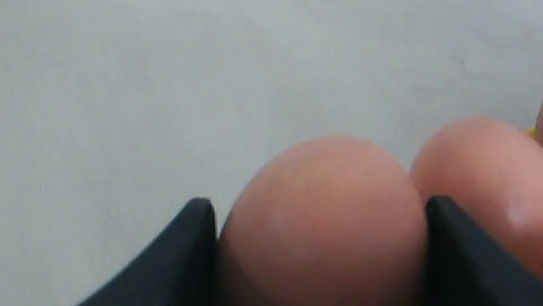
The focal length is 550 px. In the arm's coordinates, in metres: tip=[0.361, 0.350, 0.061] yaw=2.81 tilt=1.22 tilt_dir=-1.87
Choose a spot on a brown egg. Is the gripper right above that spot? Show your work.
Brown egg: at (320, 271)
Going straight down, the gripper lands at: (320, 237)
Gap right in the image: about 0.001 m
Gap up in the image: about -0.020 m
Image right, in the arm's axes = (cos(yaw), sin(yaw)) = (cos(2.81), sin(2.81)) = (-0.946, 0.326)
Image up, in the arm's axes = (-sin(yaw), cos(yaw)) = (-0.326, -0.946)
Move = gap right * image right + gap up * image up = 0.001 * (-0.946, 0.326) + (-0.020) * (-0.326, -0.946) = (0.006, 0.019) m
New position = tip + move = (0.361, 0.350) + (0.006, 0.019) = (0.367, 0.369) m
Distance to move = sqrt(0.006^2 + 0.019^2) = 0.01992 m
Lined up (within 0.02 m)? 0.01992 < 0.02, so yes
